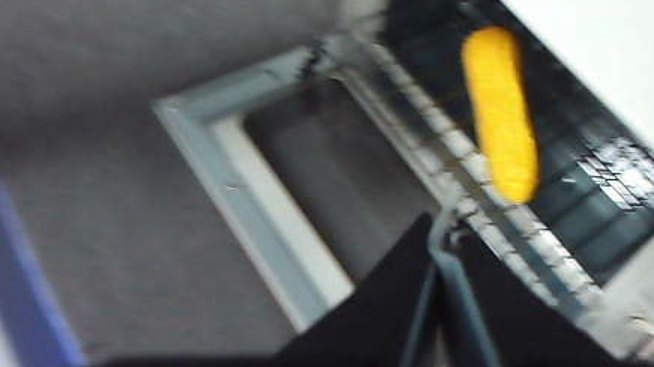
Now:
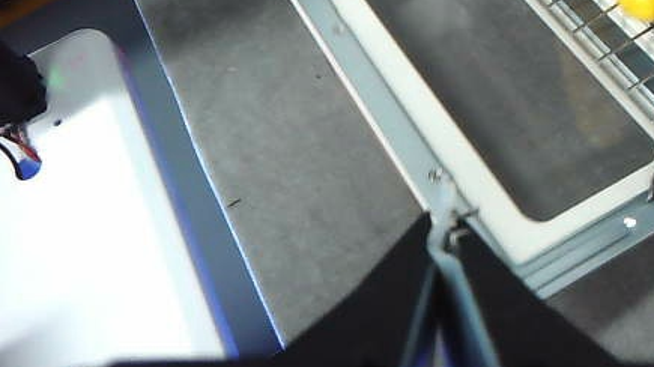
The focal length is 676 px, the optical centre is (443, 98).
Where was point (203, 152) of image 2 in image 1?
[52, 286]
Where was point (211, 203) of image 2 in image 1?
[57, 348]
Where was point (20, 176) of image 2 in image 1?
out of view
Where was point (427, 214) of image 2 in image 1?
on the gripper
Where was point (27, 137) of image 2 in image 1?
out of view
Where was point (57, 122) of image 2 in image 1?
out of view
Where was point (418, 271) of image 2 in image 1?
on the gripper
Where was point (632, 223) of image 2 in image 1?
out of view
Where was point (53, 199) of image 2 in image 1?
out of view
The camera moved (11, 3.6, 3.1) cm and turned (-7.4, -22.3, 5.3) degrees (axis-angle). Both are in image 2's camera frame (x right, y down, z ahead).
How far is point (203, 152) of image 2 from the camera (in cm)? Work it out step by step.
Same point in image 1: (52, 286)
Lens distortion: small
Without the rotation = (52, 286) rotated by (7.4, 22.3, -5.3) degrees = (368, 196)
Disparity in x = 368 - 203 = 165 px
Pixels from centre = 368 - 443 = -75 px
Depth = (focal length · move right - pixels from centre · move ahead) / disparity = (676 · 11 - (-75) · 3.1) / 165 = (7436 - (-232.5)) / 165 = 7668.5 / 165 = 46.5 cm
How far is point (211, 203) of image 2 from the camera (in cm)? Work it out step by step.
Same point in image 1: (57, 348)
Lens distortion: small
Without the rotation = (57, 348) rotated by (7.4, 22.3, -5.3) degrees = (379, 247)
Disparity in x = 379 - 211 = 168 px
Pixels from centre = 379 - 443 = -64 px
Depth = (focal length · move right - pixels from centre · move ahead) / disparity = (676 · 11 - (-64) · 3.1) / 168 = (7436 - (-198.4)) / 168 = 7634.4 / 168 = 45.4 cm
